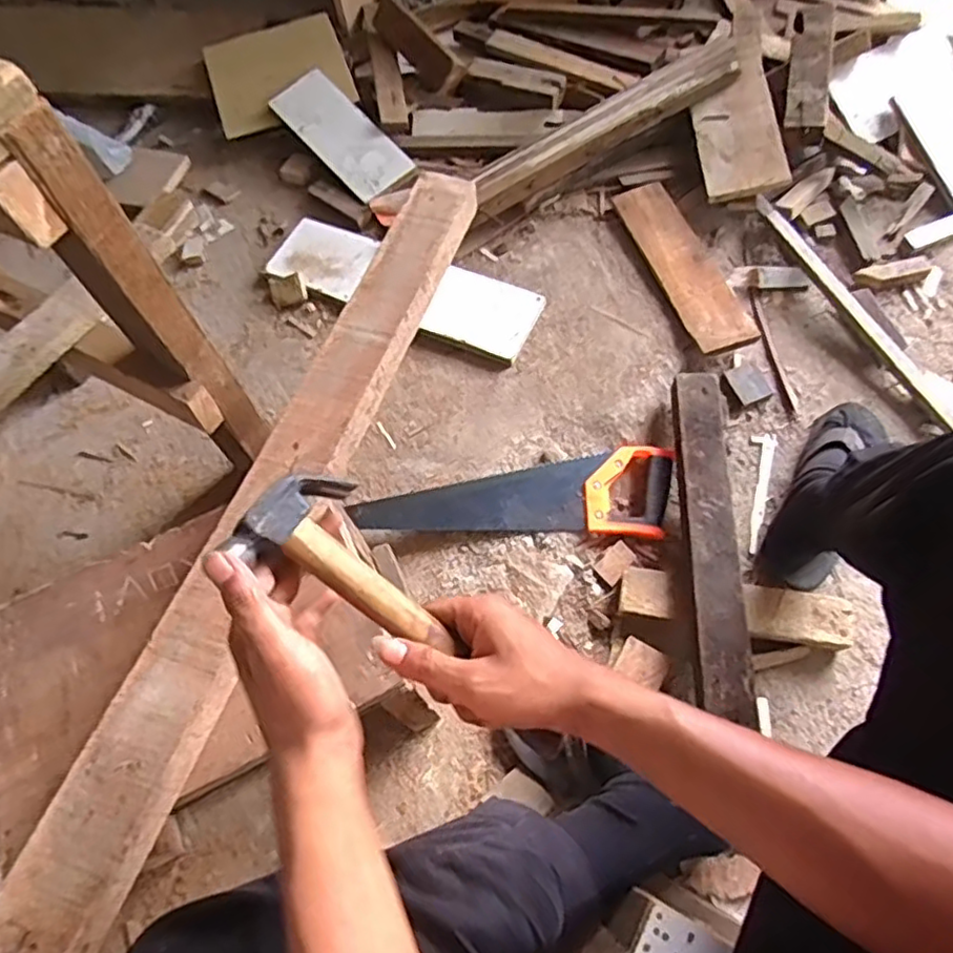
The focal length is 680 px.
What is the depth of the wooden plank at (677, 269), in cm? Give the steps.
Opposite edges: (632, 188), (735, 349)
Actual size ≈ 28.4 cm
Size in pixels = √((735 - 632)² + (349 - 188)²) = 191 px
Distance = focal length × actual size / size in pixels = 680 × 28.4 / 191 = 101.1 cm
